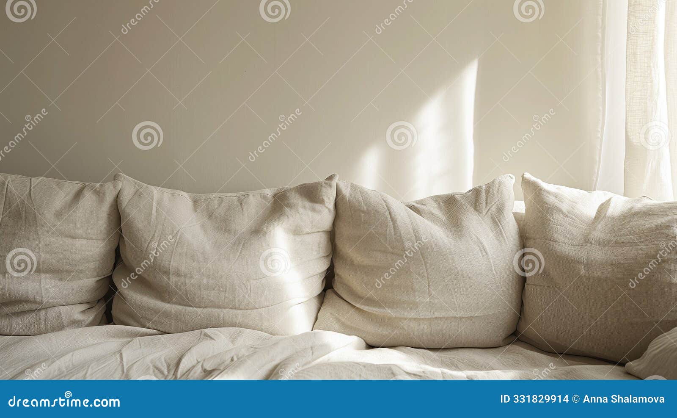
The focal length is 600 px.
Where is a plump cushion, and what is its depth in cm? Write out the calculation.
Position in the image: (224, 257)
Endpoints: (116, 267), (330, 251)
Apparent size = sqrt((330 - 116)^2 + (267 - 251)^2) = 215 px
Real size ≈ 56.0 cm
Distance = focal length * real size / apparent size = 600 * 56.0 / 215 = 156.3 cm
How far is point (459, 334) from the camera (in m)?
1.532
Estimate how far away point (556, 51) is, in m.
1.882
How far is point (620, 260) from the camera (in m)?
1.462
